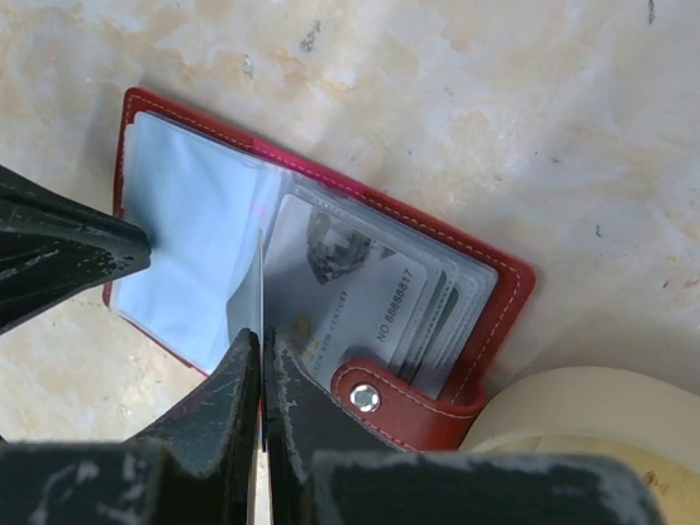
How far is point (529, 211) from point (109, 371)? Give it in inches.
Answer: 8.2 inches
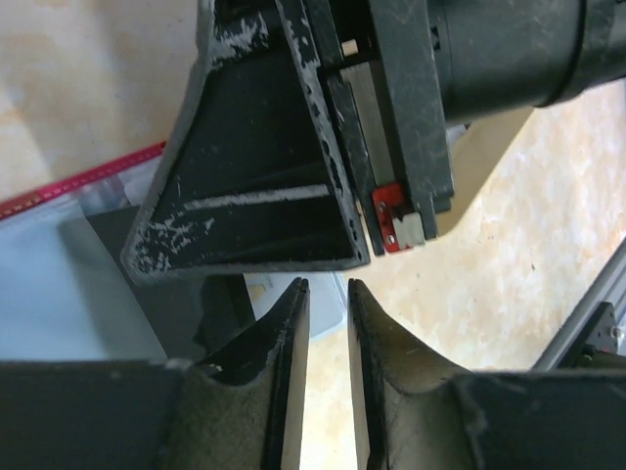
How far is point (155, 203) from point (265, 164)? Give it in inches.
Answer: 1.4 inches
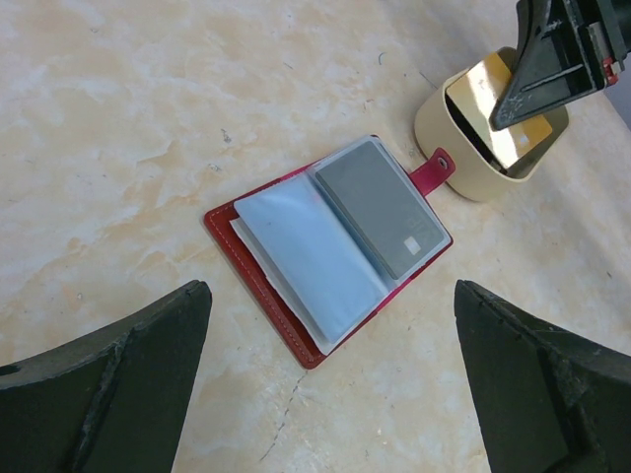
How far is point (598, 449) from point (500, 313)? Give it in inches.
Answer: 1.8 inches
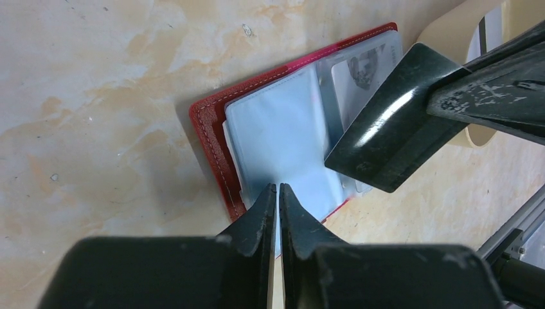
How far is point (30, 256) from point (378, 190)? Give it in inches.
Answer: 8.4 inches
